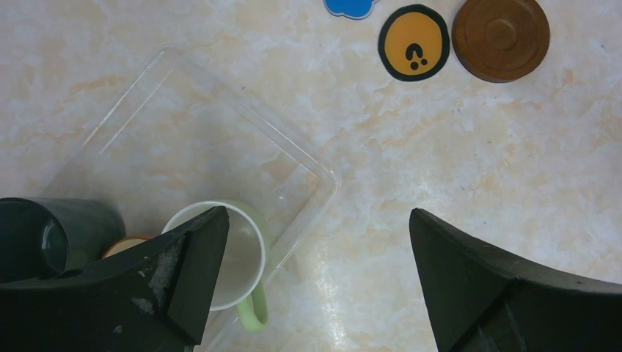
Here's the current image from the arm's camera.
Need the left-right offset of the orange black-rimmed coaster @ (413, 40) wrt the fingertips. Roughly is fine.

11 cm right

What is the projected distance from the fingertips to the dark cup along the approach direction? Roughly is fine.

About 5 cm

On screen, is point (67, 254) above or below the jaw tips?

Below

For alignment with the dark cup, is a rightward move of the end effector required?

No

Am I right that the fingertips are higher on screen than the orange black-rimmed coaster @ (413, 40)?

No

